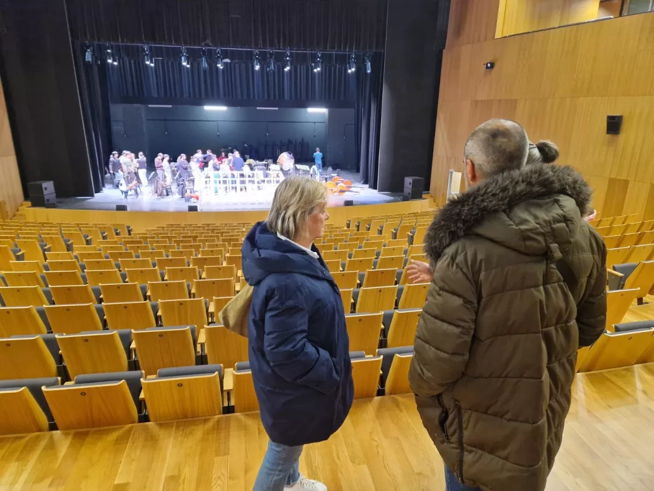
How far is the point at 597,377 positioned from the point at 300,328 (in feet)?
8.45

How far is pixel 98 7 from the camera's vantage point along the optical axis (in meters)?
11.8

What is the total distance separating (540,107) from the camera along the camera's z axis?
9422 mm

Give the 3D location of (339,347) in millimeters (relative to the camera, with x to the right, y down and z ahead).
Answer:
(47, 369, 1416)

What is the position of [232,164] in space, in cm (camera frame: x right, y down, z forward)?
(-360, -308, 1484)

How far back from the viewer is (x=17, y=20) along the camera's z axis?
11727 millimetres

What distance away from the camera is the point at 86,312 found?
10.5 feet

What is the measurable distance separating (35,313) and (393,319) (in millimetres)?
2927

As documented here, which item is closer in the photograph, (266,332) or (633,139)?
(266,332)

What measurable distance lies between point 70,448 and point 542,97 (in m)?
10.8

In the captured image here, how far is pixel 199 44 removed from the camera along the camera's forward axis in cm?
1253

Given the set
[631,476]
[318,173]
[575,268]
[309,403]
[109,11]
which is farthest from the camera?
[318,173]

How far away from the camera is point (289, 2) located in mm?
12469

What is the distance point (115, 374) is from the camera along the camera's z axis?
7.86 ft

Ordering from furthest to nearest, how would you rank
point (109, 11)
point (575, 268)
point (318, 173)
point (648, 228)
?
point (318, 173)
point (109, 11)
point (648, 228)
point (575, 268)

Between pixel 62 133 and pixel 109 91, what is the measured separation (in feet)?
15.0

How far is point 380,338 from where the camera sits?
344 cm

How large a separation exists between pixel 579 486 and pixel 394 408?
1009mm

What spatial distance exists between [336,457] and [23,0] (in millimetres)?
15620

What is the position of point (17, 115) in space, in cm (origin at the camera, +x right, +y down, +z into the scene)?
(-976, -410, 1230)

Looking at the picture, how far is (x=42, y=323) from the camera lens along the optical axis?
3.30 metres

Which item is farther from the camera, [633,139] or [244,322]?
[633,139]

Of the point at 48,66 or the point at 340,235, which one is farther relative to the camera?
the point at 48,66
